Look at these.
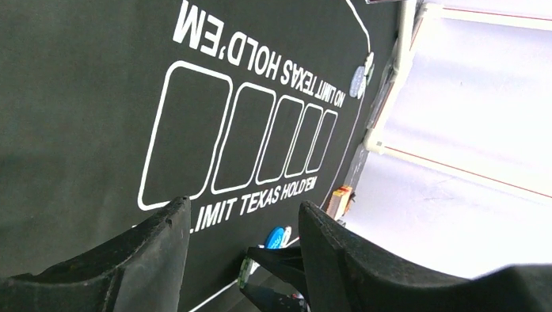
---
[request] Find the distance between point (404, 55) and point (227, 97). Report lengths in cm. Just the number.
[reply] 63
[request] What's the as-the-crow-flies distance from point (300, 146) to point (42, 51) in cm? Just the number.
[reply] 33
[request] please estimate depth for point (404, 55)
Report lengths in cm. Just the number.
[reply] 77
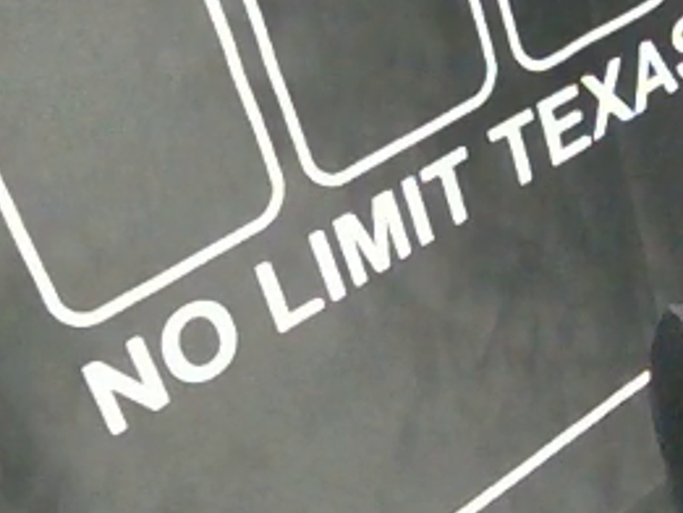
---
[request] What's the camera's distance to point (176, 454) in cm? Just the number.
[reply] 31
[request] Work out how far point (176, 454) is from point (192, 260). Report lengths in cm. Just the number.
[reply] 5
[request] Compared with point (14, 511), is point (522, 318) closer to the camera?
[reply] no
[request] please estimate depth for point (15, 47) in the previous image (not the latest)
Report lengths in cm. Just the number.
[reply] 12
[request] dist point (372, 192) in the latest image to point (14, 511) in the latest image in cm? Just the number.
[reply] 13
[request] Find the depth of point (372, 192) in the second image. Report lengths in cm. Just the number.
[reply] 33
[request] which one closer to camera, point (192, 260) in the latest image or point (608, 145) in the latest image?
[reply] point (192, 260) in the latest image
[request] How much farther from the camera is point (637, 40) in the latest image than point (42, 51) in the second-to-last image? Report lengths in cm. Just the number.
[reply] 24
